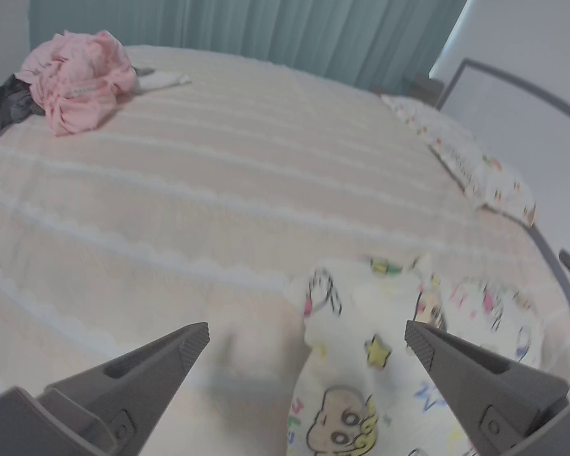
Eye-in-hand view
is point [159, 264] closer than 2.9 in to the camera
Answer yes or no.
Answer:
no
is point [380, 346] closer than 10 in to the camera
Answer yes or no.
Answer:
yes
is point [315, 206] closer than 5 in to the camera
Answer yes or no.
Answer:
no
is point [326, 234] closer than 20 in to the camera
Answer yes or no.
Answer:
yes
